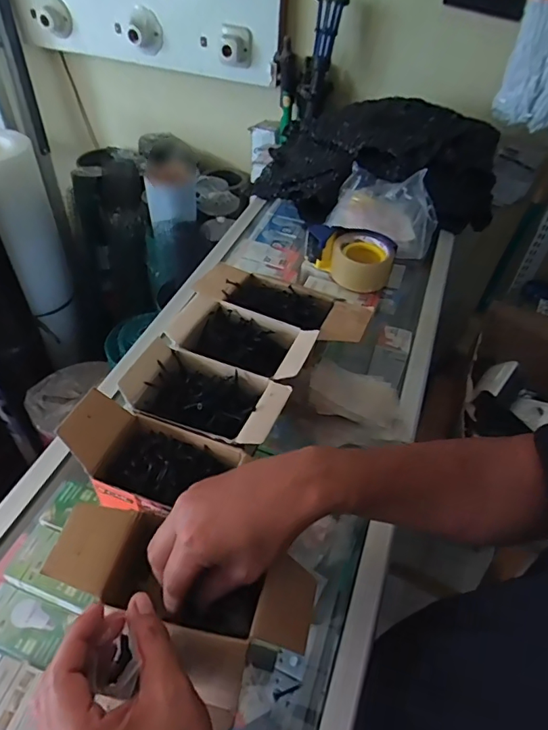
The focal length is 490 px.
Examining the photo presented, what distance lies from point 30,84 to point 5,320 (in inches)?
33.41

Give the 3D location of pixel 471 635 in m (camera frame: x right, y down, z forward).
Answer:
(0.130, 0.178, 0.319)

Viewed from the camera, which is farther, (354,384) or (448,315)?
(448,315)

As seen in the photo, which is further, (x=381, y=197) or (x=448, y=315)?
(x=448, y=315)

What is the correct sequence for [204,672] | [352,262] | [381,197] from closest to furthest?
[204,672], [352,262], [381,197]

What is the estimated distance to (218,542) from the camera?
33.1 centimetres

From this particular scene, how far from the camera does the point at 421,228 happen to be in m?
0.88

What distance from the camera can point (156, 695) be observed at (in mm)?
289

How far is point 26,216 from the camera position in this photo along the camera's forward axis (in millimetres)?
1385

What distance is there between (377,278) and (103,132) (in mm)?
1404

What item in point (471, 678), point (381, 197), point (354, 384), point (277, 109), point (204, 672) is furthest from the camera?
point (277, 109)

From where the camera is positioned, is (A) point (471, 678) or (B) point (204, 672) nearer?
(A) point (471, 678)

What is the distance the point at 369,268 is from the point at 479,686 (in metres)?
0.59

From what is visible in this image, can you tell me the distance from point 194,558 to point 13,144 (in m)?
1.39

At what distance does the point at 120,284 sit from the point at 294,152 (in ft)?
2.42

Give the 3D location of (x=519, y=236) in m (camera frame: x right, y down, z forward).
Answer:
(0.721, -0.379, 1.430)

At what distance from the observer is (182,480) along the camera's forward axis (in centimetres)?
45.0

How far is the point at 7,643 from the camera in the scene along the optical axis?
498 mm

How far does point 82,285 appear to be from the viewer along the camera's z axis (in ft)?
5.09

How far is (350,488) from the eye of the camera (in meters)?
0.36

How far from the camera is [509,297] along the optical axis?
1502 millimetres

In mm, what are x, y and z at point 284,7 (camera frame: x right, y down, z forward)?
(28, -940, 1279)

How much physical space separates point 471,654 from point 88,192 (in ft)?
4.72
